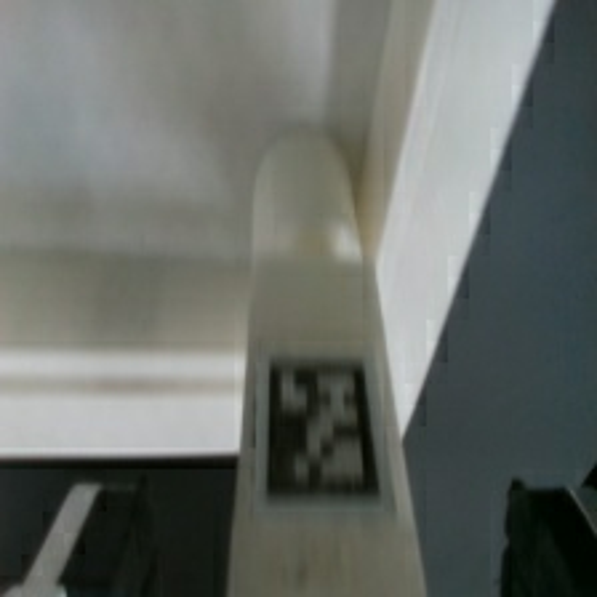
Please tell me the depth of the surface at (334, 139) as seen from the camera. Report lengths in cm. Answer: about 12.6cm
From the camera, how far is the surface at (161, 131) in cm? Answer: about 12.0cm
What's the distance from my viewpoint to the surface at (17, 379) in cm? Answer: about 13.2cm
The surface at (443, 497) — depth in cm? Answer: about 23.3cm
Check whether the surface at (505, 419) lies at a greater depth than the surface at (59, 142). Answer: yes
